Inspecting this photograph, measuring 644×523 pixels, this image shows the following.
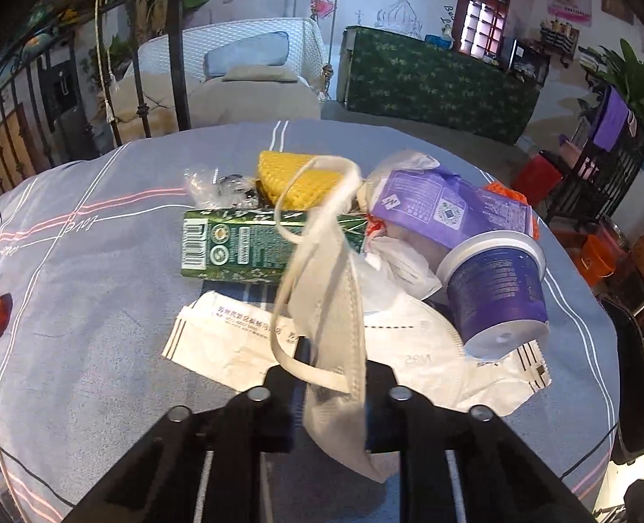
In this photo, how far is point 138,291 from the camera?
18.4 centimetres

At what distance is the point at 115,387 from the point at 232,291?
0.387ft

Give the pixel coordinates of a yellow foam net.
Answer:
(295, 180)

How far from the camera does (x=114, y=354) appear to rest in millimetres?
146

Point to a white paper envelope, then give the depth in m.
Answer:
(225,341), 0.160 m

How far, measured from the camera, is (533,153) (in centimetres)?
186.9

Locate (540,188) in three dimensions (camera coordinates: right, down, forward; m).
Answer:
(1.278, -0.456, 1.142)

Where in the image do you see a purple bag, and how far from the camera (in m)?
[438, 201], 0.196 m

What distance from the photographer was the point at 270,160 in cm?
23.7

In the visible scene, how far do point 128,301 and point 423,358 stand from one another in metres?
0.22

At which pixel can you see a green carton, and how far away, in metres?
[243, 249], 0.165 metres

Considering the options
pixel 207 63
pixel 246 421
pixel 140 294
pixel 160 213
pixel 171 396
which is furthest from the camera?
pixel 207 63

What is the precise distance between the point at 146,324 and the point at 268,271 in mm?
107

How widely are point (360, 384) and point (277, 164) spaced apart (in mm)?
205

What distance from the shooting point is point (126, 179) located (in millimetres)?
297

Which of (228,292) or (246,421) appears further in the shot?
(228,292)

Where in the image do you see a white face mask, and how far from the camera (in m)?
[330, 314], 0.104 m

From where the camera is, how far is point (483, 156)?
1.62 m

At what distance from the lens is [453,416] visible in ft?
0.22

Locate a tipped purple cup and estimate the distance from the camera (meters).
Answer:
[497, 288], 0.134 meters

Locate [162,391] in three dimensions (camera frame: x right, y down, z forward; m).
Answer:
(-0.105, 0.082, 0.136)

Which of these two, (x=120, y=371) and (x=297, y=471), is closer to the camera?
(x=297, y=471)

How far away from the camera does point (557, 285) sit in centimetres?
21.3
